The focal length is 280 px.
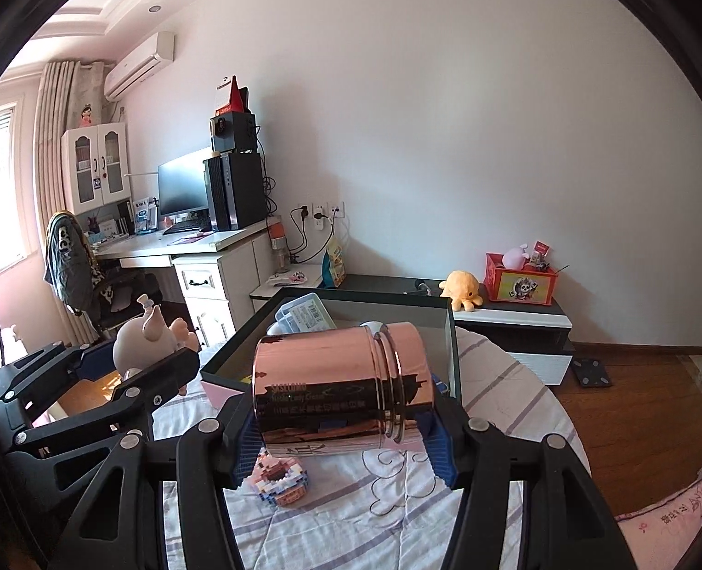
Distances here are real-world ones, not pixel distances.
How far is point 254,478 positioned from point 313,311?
21.8cm

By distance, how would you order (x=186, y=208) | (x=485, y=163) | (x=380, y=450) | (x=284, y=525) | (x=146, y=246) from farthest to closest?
1. (x=186, y=208)
2. (x=146, y=246)
3. (x=485, y=163)
4. (x=380, y=450)
5. (x=284, y=525)

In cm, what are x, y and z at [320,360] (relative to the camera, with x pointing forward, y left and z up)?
(9.0, 1.0, -2.5)

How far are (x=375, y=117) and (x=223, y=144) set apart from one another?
2.373ft

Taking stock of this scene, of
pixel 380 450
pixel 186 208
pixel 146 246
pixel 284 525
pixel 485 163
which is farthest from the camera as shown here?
pixel 186 208

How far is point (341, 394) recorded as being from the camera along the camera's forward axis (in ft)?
0.28

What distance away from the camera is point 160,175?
1.41 metres

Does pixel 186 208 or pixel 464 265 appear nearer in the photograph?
pixel 464 265

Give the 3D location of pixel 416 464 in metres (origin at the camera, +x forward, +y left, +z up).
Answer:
(0.219, -0.062, -0.164)

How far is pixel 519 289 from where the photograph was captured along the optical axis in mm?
1094

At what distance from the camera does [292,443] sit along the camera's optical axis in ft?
0.27

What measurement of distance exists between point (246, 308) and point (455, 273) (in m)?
0.94

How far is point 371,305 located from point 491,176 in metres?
1.08

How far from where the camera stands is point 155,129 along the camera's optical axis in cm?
145.8

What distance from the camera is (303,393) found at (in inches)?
3.29

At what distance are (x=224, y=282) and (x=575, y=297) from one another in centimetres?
176.6

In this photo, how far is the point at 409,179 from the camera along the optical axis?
4.105ft

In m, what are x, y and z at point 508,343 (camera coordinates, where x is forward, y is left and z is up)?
(1.036, -0.661, -0.234)

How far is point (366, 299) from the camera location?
1.452 feet

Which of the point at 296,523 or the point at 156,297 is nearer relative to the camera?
the point at 296,523

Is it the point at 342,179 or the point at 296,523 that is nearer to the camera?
the point at 296,523

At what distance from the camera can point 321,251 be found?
1475 mm

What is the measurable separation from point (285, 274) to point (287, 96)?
95.2cm
